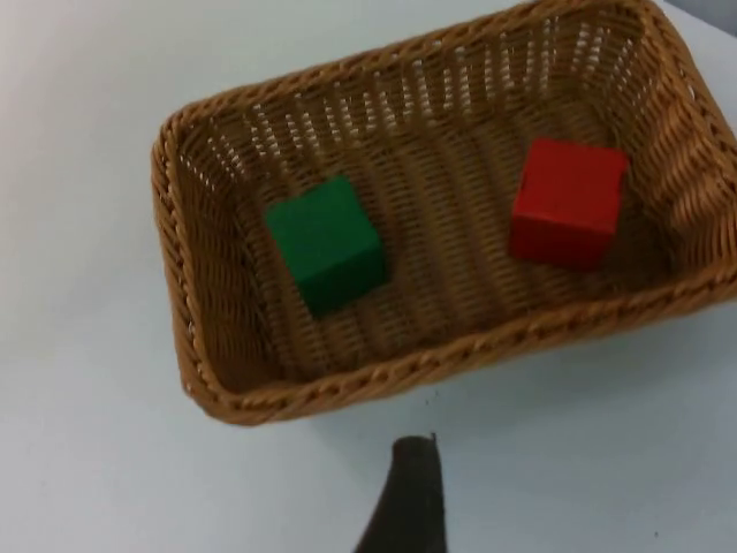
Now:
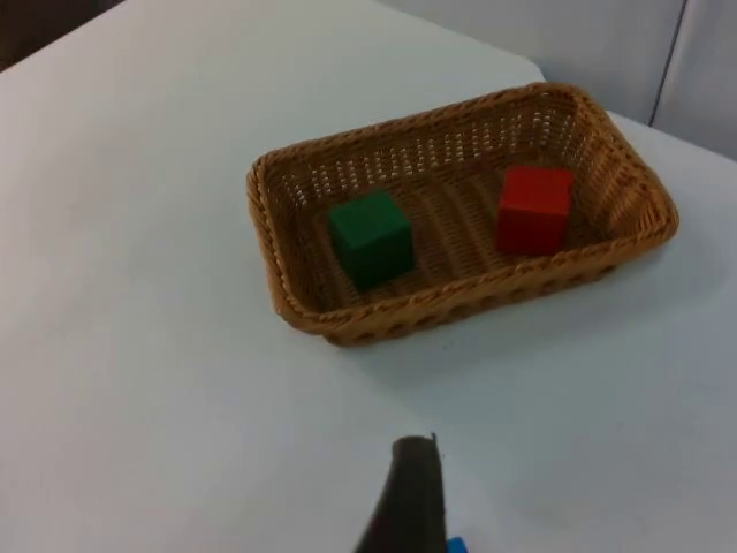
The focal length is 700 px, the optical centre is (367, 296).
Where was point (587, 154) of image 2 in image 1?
[652, 107]
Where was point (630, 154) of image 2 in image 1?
[718, 127]
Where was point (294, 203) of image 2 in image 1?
[228, 173]
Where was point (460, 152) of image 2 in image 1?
[465, 93]
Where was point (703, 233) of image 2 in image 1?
out of view
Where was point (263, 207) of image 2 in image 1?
[172, 205]
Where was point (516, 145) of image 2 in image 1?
[549, 79]
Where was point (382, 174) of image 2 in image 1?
[353, 128]
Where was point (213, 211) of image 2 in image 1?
[127, 168]
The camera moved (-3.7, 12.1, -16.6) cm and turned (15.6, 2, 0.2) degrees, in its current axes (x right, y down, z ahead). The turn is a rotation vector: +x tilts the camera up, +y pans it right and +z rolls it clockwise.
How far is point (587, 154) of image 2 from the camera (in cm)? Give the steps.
Match in image 1: (652, 107)
Lens distortion: small
Corrected for the turn = (652, 107) rotated by (-15.6, -2, -0.2) degrees = (614, 302)
Disparity in y = 302 - 154 = 148 px
Pixels from centre = 302 - 296 = 6 px
Depth = (focal length · move down - pixels from centre · move ahead) / disparity = (700 · 12.1 - 6 · (-16.6)) / 148 = (8470 - (-99.6)) / 148 = 8569.6 / 148 = 57.9 cm
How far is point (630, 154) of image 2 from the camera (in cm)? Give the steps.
Match in image 1: (718, 127)
Lens distortion: small
Corrected for the turn = (718, 127) rotated by (-15.6, -2, -0.2) degrees = (679, 321)
Disparity in y = 321 - 154 = 167 px
Pixels from centre = 321 - 296 = 25 px
Depth = (focal length · move down - pixels from centre · move ahead) / disparity = (700 · 12.1 - 25 · (-16.6)) / 167 = (8470 - (-415)) / 167 = 8885 / 167 = 53.2 cm
